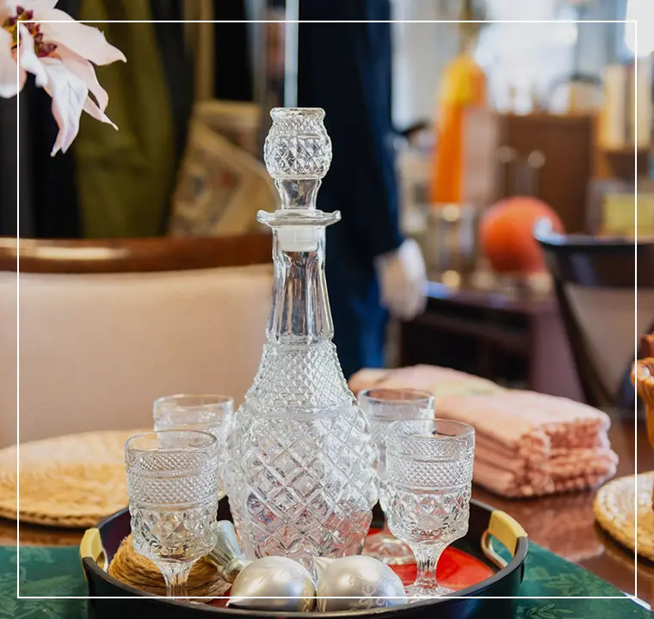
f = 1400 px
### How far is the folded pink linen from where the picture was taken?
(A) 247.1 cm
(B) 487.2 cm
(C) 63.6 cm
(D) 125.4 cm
(D)

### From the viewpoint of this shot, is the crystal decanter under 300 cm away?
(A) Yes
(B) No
(A)

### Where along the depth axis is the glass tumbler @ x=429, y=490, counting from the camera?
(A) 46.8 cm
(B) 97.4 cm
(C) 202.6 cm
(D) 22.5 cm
(B)

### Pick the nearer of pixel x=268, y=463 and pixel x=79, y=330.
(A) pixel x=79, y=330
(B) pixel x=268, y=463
(B)

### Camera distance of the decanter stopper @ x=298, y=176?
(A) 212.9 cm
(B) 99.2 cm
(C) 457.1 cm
(B)

